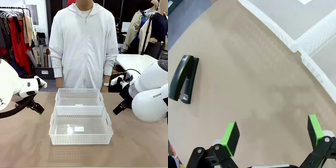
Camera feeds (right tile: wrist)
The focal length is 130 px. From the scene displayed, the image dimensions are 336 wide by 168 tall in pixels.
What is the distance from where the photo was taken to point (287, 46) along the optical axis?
248 mm

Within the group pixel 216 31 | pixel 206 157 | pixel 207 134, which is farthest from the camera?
pixel 216 31

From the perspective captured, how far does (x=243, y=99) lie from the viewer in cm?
26.3

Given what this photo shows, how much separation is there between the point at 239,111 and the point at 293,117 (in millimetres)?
112

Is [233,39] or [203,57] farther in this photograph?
[203,57]

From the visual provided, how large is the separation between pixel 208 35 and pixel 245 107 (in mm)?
213

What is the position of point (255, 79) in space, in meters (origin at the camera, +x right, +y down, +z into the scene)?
(0.007, -0.008, 0.260)

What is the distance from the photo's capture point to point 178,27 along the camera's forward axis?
1723 mm

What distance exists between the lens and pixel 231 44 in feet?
0.937

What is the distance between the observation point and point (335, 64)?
0.697 ft

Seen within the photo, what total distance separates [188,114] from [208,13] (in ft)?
0.954

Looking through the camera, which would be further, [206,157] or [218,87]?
[218,87]

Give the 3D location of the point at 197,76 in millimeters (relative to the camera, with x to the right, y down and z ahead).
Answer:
(-140, -20, 305)

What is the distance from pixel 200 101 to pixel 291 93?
0.700 ft

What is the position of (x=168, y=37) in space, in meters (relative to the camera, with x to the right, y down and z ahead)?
(-1.469, -0.815, 1.780)

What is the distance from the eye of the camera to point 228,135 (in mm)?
113

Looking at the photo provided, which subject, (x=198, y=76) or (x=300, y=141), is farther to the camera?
(x=198, y=76)

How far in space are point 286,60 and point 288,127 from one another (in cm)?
13.3

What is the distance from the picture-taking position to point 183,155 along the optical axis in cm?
29.9

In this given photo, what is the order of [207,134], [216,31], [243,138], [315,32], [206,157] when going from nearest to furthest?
1. [206,157]
2. [315,32]
3. [243,138]
4. [207,134]
5. [216,31]

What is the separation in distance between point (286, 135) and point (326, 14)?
283 millimetres

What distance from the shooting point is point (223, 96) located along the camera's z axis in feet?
0.908

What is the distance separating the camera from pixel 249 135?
25.0cm
